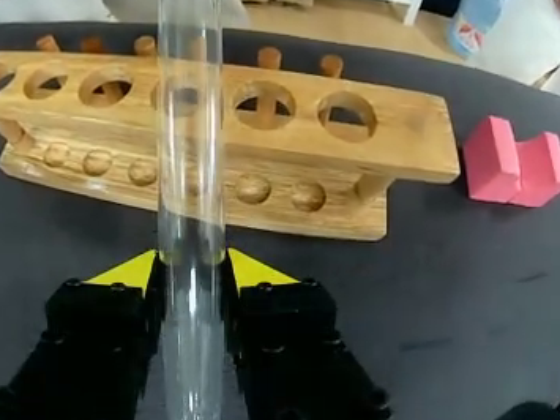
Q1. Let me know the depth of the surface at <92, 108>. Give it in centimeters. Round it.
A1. 10 cm

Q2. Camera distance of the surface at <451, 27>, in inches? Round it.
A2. 52 in

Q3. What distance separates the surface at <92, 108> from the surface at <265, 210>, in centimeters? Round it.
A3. 10 cm

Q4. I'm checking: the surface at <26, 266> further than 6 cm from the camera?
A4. yes

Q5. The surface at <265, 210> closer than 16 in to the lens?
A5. yes

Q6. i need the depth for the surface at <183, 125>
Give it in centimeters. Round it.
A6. 9 cm

